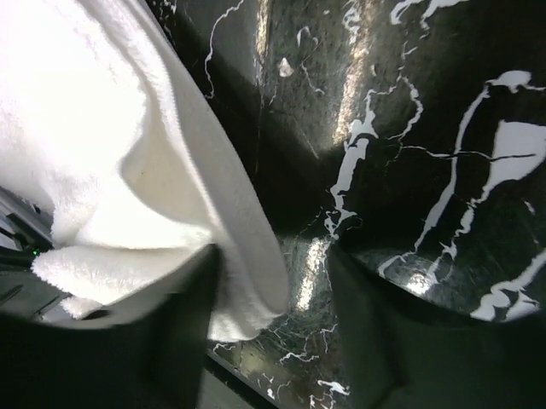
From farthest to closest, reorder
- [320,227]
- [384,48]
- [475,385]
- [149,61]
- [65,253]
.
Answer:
1. [65,253]
2. [320,227]
3. [149,61]
4. [384,48]
5. [475,385]

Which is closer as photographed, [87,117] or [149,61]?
[149,61]

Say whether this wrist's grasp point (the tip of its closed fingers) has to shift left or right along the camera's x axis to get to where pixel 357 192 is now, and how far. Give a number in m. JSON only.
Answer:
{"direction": "right", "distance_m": 0.034}

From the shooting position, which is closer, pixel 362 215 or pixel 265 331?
pixel 362 215

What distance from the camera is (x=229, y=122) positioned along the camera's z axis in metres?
0.15

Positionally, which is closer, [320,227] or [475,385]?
[475,385]

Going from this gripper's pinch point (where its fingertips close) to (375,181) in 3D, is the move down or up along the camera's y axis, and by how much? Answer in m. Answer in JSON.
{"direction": "up", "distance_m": 0.029}

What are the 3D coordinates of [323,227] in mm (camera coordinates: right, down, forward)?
(21, 9, 151)

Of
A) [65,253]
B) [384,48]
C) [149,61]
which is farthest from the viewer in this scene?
[65,253]

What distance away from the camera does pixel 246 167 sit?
0.16m

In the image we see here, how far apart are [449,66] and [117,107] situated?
0.443 ft

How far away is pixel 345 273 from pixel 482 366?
7.1 cm

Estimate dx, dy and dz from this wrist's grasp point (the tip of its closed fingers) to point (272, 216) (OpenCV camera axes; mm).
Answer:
(0, -15, 18)

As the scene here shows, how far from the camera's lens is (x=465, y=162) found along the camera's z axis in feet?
0.34

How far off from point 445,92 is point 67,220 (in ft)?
0.70

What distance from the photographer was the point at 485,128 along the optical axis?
0.10 m

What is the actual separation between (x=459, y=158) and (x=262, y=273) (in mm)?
88

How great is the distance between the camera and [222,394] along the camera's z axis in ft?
1.10

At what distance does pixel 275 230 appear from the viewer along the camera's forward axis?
17.1cm

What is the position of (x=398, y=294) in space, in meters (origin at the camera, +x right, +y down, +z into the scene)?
(0.033, 0.024, 0.091)

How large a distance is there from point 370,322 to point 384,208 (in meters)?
0.07

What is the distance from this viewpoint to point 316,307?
0.597 feet

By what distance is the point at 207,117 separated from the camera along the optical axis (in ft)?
0.45

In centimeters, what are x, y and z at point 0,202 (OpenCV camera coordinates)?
(-41.2, -0.9, 49.3)

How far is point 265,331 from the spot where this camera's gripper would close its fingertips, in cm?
10.1

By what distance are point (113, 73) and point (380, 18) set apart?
10.9 centimetres

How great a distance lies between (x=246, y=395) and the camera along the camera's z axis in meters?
0.31
